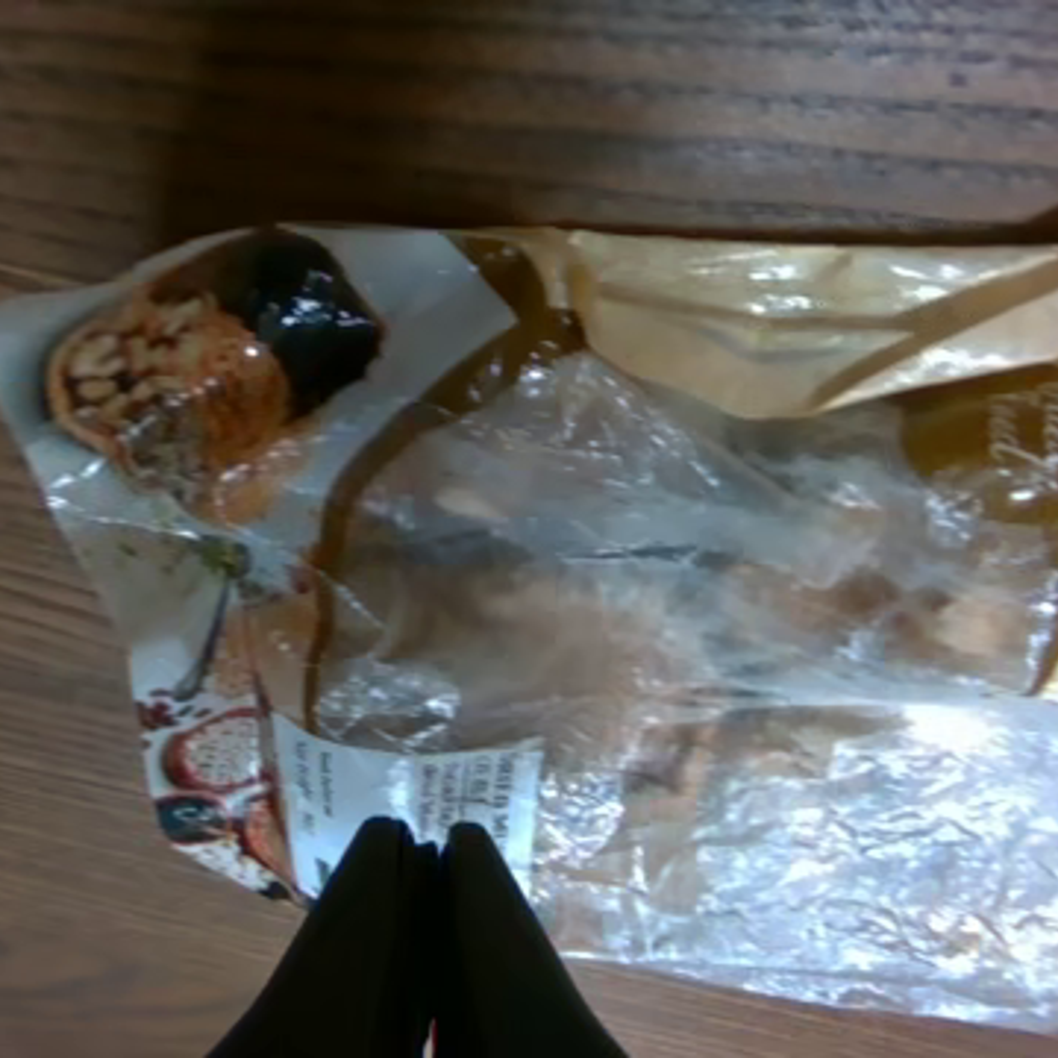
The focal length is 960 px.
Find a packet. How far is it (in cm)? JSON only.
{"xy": [762, 568], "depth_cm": 10.6}
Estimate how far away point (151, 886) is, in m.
0.204
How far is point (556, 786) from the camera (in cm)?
12.5
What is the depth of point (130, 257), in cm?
12.8
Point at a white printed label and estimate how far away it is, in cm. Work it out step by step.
Pixel: (345, 783)
Edges: (284, 805), (533, 828)
Size in pixels = √((533 - 284)² + (828 - 805)²) = 250 px
Actual size ≈ 3.5 cm
Depth = focal length · actual size / size in pixels = 960 · 3.5 / 250 = 13.4 cm
